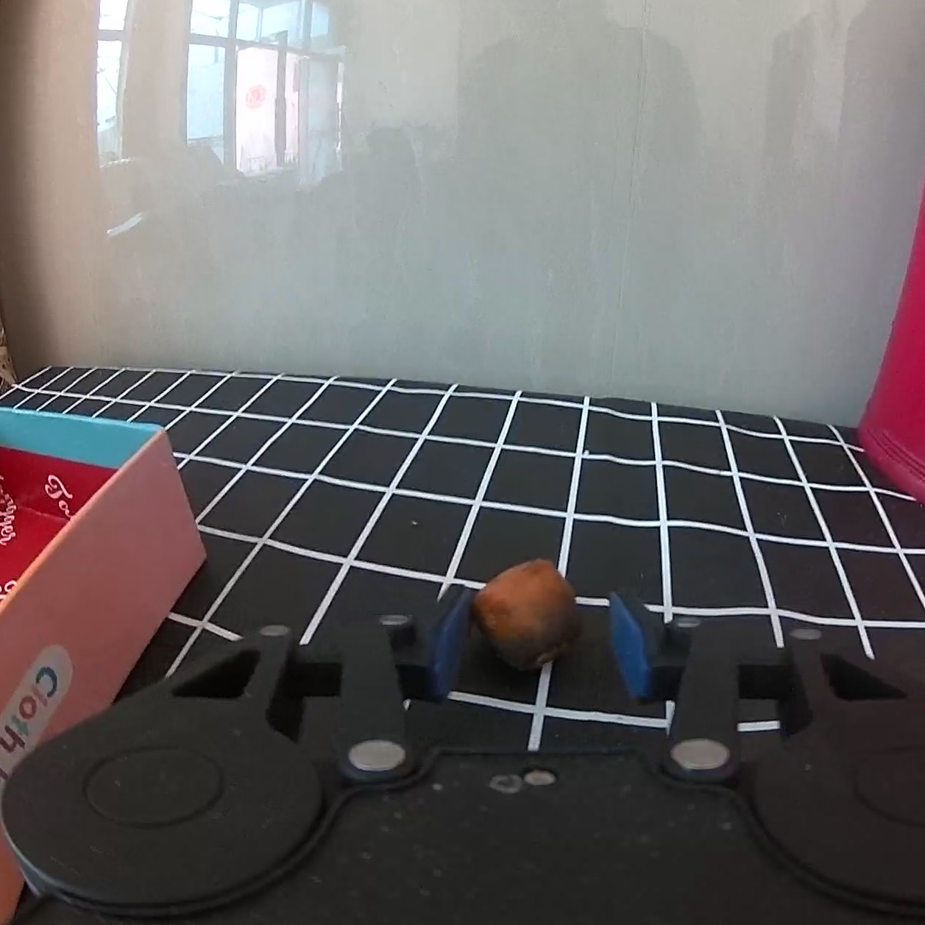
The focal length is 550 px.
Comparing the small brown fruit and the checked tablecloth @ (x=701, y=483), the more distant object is the checked tablecloth.
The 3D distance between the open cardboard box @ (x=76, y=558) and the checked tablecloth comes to 25cm.
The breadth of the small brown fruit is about 3cm.
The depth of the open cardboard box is 11cm.
